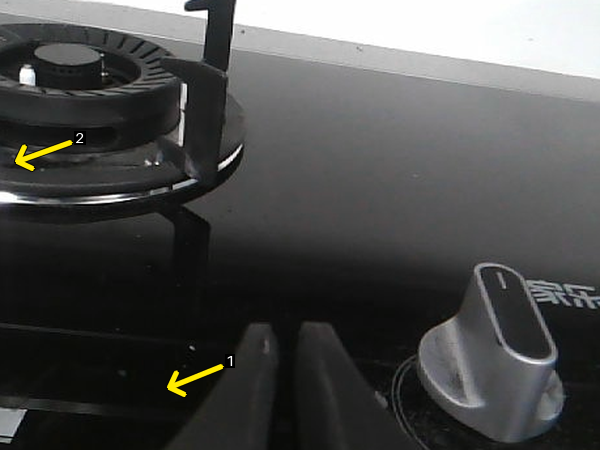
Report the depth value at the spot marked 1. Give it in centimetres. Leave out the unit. 18.8
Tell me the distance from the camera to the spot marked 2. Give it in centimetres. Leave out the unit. 26.8
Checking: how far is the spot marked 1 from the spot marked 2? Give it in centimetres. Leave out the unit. 13.5
